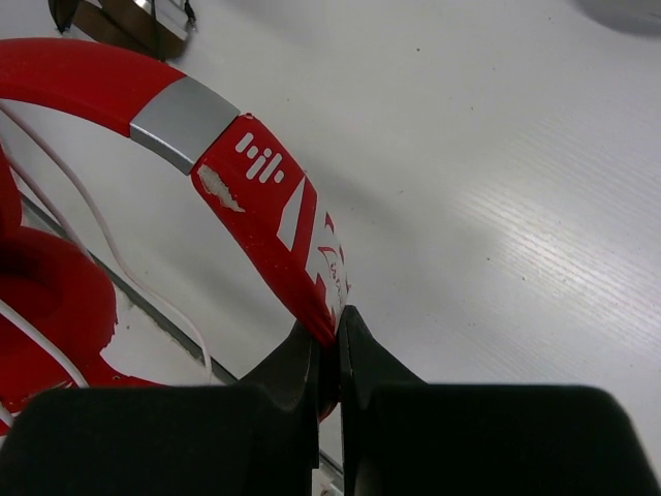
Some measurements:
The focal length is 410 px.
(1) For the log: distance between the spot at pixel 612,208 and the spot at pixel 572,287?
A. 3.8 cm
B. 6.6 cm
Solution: B
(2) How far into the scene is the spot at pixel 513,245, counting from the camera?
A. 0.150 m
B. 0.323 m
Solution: B
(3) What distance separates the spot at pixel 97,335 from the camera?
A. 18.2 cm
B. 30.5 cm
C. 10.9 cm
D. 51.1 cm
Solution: A
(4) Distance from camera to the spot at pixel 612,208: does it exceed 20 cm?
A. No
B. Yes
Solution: B
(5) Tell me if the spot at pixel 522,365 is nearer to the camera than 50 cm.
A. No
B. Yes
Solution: B
